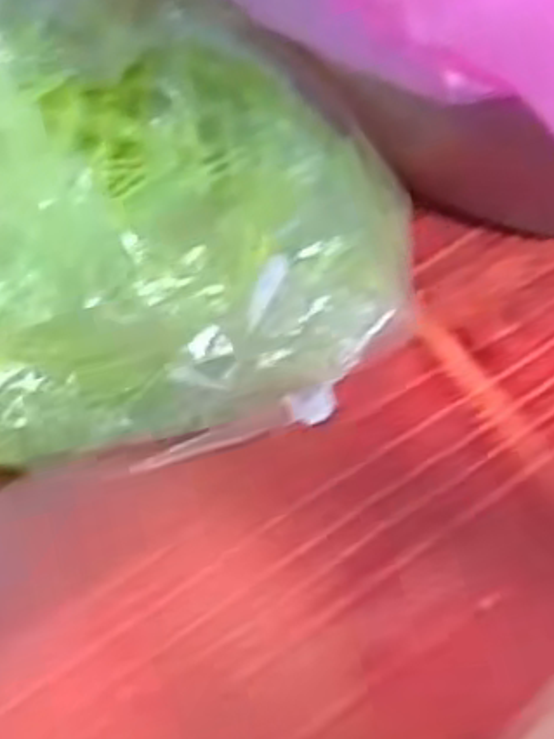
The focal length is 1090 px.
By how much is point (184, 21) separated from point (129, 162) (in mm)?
53

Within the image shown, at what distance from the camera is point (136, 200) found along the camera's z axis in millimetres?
377

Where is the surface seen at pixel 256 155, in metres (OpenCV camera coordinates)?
(-0.007, -0.075, 0.376)

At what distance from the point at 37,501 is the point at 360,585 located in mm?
108

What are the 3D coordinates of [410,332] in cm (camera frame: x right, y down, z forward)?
(4.7, -1.3, 39.0)

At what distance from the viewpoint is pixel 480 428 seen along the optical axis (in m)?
0.379

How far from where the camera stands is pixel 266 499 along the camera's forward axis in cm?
36.5

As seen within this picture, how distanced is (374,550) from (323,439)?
3.9 cm

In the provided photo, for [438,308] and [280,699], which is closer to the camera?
[280,699]

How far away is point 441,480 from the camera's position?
369 mm

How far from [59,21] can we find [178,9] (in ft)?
0.138

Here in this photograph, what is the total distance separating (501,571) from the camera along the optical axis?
14.26 inches

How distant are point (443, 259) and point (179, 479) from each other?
123 mm

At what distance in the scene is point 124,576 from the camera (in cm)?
35.6

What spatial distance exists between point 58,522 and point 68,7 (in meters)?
0.174

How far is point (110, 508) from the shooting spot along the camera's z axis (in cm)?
36.1

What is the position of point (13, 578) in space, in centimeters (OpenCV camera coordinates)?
(-8.3, 6.5, 35.3)

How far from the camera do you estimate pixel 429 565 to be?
362 millimetres

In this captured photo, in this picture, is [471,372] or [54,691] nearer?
[54,691]

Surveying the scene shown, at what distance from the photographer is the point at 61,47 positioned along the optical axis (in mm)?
373

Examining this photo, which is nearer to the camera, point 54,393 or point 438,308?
point 54,393
